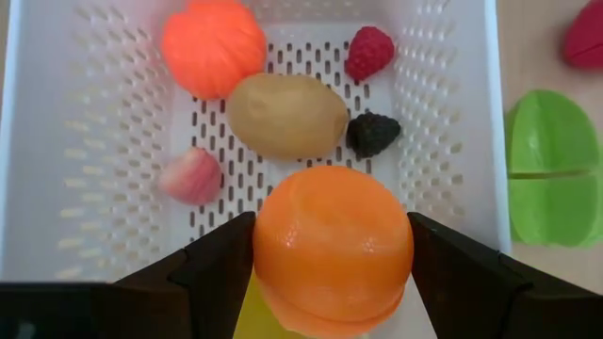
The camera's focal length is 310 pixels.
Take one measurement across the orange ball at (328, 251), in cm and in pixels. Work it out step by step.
Actual size ~ 4.5 cm
Edge pixels: (254, 251), (413, 251)
Size in the image = 413 - 254 = 159 px
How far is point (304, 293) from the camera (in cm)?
7.8
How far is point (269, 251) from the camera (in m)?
0.084
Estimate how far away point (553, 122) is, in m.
0.140
